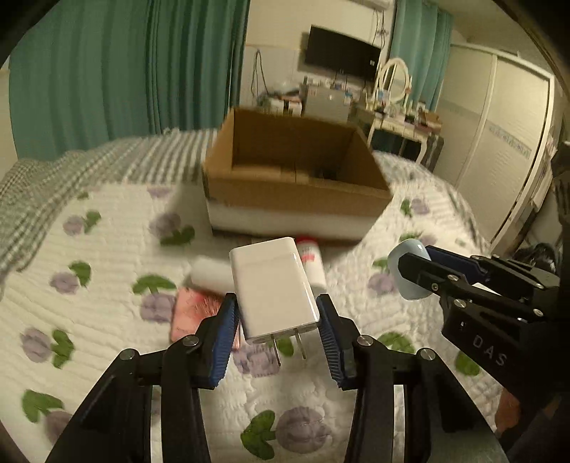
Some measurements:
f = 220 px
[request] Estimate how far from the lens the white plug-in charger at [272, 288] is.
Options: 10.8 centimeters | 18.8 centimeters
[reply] 10.8 centimeters
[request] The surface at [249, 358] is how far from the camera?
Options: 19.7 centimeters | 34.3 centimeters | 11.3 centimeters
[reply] 19.7 centimeters
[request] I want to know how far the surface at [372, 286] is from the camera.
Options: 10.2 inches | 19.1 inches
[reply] 10.2 inches
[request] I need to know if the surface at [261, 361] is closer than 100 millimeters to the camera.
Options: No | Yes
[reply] No
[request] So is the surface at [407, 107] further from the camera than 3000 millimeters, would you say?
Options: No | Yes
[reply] No
